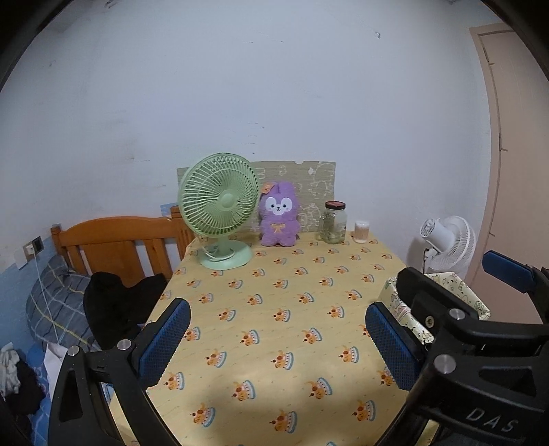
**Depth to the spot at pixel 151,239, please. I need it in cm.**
The spot at pixel 151,239 sits about 77.4 cm away.

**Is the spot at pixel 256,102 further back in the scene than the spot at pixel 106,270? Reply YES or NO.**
NO

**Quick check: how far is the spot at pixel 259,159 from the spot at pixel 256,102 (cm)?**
Just about 21.4 cm.

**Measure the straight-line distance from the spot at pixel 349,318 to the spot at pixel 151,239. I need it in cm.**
Just about 78.8 cm.

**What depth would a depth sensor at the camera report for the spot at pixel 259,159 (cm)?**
I'd estimate 71.3 cm.

